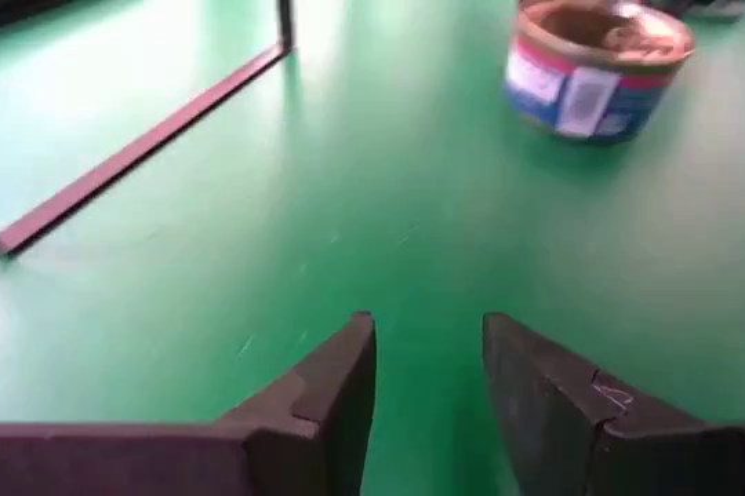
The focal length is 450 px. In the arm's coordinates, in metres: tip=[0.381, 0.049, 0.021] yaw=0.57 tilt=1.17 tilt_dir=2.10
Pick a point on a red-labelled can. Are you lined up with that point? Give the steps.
Red-labelled can: at (593, 69)
Going straight down, the gripper lands at: (416, 390)
Offset right in the image ≈ 0.081 m
Offset up in the image ≈ 0.138 m
Image right, in the arm's axes = (cos(yaw), sin(yaw)) = (cos(0.57), sin(0.57)) = (0.842, 0.540)
Image up, in the arm's axes = (-sin(yaw), cos(yaw)) = (-0.540, 0.842)
Move = offset right × image right + offset up × image up = 0.081 × (0.842, 0.540) + 0.138 × (-0.540, 0.842) = (-0.006, 0.160) m
Target = tip + move = (0.381, 0.049) + (-0.006, 0.160) = (0.375, 0.209) m
Distance to move = √((-0.006)² + 0.160²) = 0.160 m
Lined up (within 0.02 m)? 0.160 ≥ 0.02, so no
